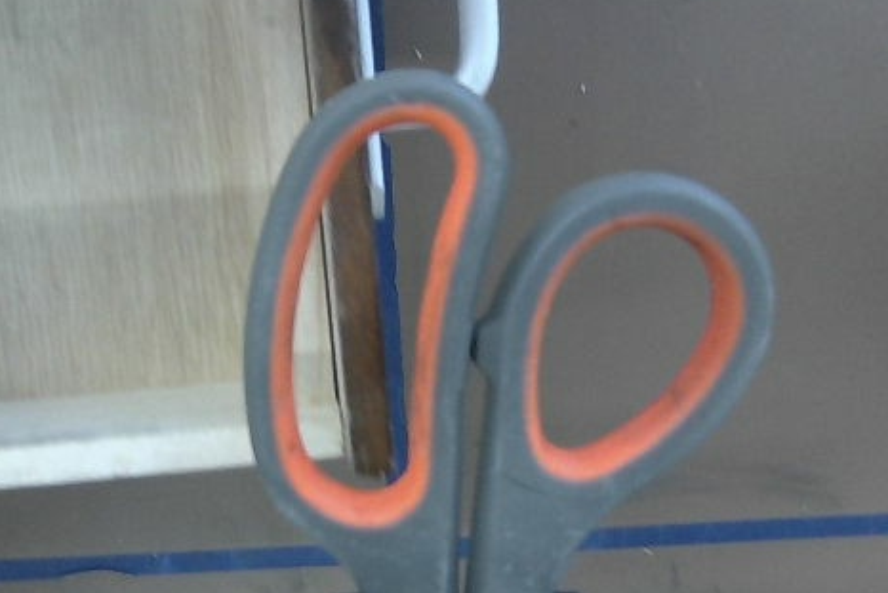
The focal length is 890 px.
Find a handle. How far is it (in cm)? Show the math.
Location: (391, 534)
Edge pixels: (246, 378), (460, 401)
Apparent size = sqrt((460 - 246)^2 + (401 - 378)^2) = 215 px
Actual size ≈ 3.4 cm
Depth = focal length * actual size / apparent size = 890 * 3.4 / 215 = 14.1 cm
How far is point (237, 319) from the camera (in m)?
0.248
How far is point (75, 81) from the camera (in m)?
0.234
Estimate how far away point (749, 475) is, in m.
0.384
